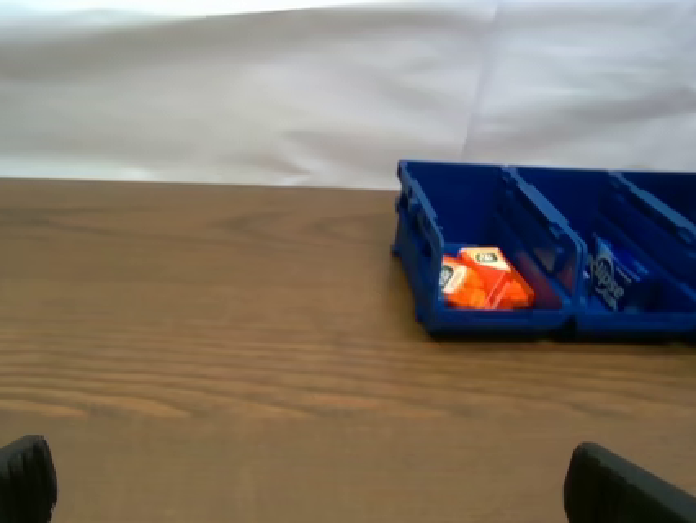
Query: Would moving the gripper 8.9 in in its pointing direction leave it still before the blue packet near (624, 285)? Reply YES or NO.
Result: YES.
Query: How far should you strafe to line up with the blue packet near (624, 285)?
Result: Right by 9.0 in.
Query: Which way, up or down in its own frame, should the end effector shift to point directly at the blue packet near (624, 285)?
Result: Down.
